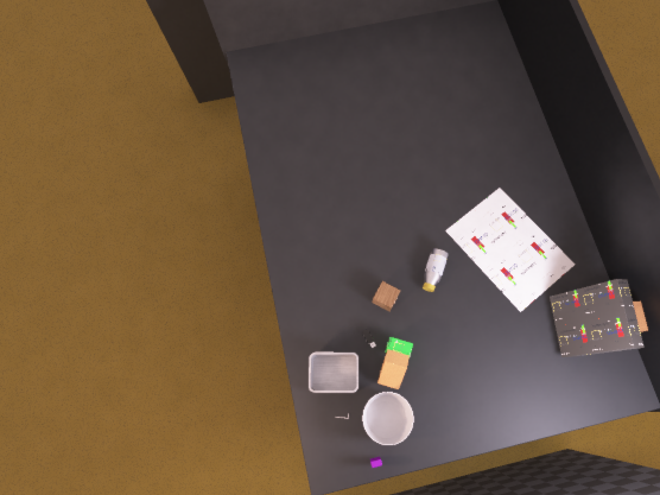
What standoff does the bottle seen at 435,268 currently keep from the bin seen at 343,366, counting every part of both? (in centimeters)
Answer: 25.2 cm
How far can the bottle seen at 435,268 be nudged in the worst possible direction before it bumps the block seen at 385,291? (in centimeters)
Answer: 6.4 cm
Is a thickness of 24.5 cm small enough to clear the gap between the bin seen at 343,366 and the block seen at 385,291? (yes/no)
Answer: No
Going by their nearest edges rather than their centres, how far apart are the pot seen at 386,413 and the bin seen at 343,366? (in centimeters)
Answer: 3.7 cm
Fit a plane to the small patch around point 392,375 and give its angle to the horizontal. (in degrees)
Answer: 54°
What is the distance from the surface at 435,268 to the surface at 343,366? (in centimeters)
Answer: 34.8 cm
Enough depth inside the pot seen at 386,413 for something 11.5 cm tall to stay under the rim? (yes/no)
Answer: No
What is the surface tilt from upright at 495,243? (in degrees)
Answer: 90°
